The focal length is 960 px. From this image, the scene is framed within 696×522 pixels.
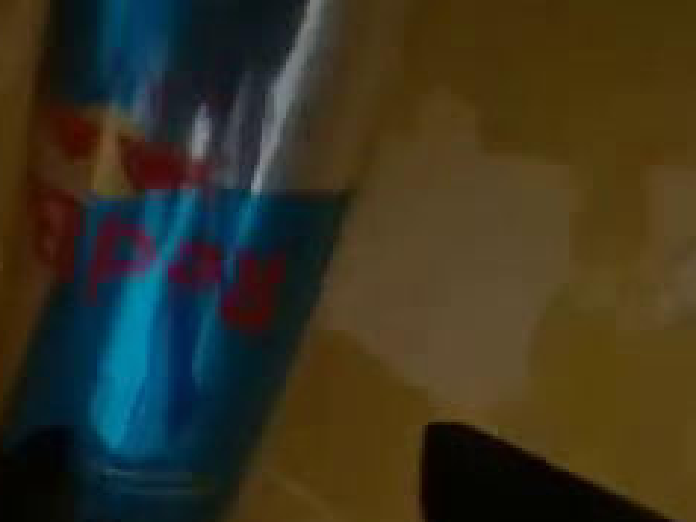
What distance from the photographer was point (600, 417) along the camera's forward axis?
18.9 cm

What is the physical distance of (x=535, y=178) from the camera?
6.89 inches

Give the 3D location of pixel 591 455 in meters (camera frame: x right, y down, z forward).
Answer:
(0.045, 0.037, 0.192)

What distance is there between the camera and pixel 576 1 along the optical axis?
16.4cm

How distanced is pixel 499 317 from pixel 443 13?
0.056 meters

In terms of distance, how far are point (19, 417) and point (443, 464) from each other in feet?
0.259

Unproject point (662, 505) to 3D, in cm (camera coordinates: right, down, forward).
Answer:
(5.8, 4.7, 19.4)

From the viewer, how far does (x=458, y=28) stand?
0.548ft

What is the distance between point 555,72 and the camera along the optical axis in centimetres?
16.8

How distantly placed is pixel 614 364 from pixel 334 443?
0.180 feet

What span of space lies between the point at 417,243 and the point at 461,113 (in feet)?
0.082

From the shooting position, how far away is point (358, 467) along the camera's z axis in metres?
0.198

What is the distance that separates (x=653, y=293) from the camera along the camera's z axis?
0.180 meters

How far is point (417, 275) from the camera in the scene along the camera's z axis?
184 mm

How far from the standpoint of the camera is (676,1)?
0.162 meters

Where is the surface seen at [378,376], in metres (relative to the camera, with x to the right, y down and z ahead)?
(0.005, 0.023, 0.192)
